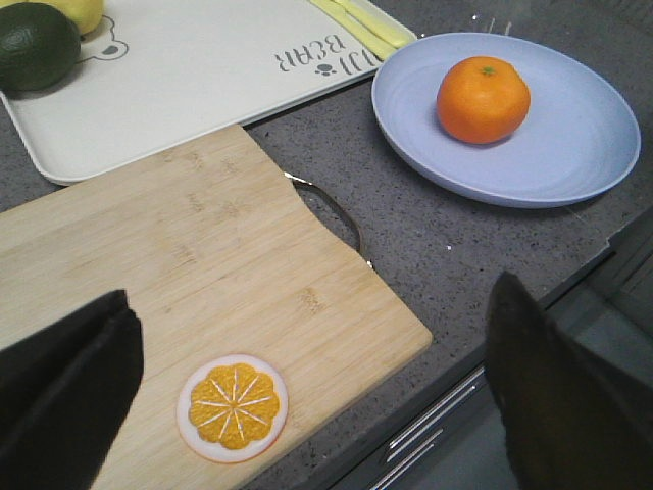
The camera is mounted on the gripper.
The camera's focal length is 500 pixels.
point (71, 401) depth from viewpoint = 75 mm
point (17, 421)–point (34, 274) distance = 286 mm
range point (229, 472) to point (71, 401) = 201 mm
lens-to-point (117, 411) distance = 90 mm
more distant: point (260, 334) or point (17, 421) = point (260, 334)
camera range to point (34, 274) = 314 mm
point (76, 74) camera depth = 468 mm
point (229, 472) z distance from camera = 250 mm
